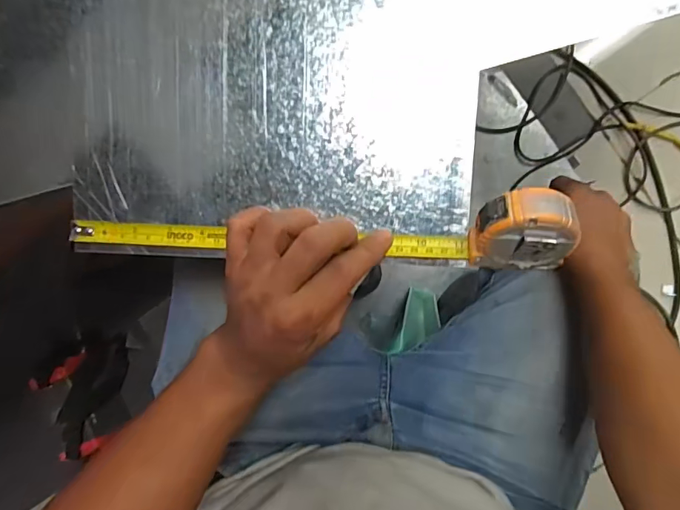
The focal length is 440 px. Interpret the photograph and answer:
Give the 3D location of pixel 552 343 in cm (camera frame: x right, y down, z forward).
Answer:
(21.9, 9.1, 45.4)

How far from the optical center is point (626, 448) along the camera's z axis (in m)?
0.333

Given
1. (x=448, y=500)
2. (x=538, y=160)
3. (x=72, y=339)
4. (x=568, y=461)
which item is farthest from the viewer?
(x=72, y=339)

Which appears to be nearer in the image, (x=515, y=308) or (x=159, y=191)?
(x=159, y=191)

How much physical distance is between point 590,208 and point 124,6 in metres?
0.458

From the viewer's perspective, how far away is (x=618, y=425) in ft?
1.128

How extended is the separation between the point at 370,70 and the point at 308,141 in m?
0.062

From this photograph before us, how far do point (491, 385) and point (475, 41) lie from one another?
0.331 m

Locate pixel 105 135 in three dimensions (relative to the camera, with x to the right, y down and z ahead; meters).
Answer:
(-0.168, -0.086, 0.316)

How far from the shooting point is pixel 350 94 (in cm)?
29.6

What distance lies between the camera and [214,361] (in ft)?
1.061

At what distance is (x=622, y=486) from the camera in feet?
1.093

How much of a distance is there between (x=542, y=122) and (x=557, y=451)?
702 millimetres

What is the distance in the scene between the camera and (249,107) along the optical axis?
0.304 metres

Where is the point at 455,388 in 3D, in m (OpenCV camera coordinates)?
(0.120, 0.140, 0.460)

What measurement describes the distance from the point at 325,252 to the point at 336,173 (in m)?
0.068

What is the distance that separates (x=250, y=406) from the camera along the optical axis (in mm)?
338

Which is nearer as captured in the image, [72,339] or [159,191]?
[159,191]

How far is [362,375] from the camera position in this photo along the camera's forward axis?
45.9 centimetres

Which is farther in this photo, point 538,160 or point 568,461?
point 538,160

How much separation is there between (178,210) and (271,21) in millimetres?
145

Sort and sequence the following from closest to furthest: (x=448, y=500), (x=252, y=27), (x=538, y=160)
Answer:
(x=252, y=27), (x=448, y=500), (x=538, y=160)

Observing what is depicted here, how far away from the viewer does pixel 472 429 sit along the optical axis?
1.460ft
